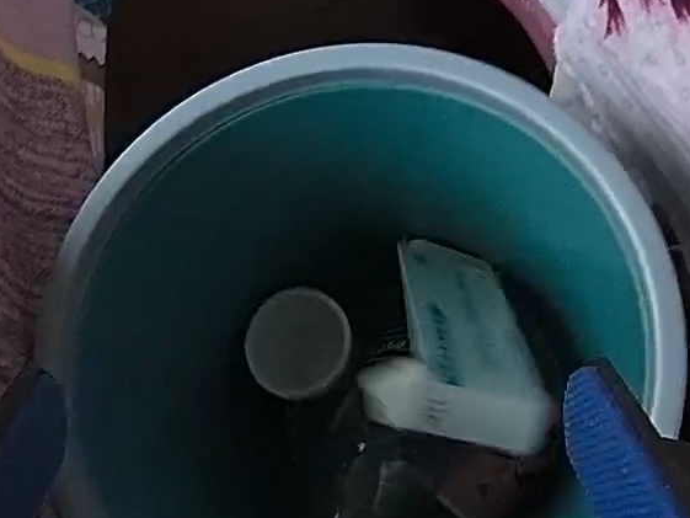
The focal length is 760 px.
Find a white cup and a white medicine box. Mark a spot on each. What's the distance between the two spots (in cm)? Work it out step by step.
White cup: pixel (299, 345), depth ≈ 39.6 cm
White medicine box: pixel (465, 357), depth ≈ 31.2 cm
Gap across the image ≈ 7.3 cm
Depth gap = 39.6 − 31.2 = 8.4 cm
Total distance = √(gap across the image² + depth gap²) = √(7.3² + 8.4²) = 11.1 cm
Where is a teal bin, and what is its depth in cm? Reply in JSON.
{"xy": [84, 320], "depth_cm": 28.4}
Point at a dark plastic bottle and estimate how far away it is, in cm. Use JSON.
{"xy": [379, 480], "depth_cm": 31.8}
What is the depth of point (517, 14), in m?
0.556
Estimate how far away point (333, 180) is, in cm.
34.6
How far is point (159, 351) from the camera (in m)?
0.334
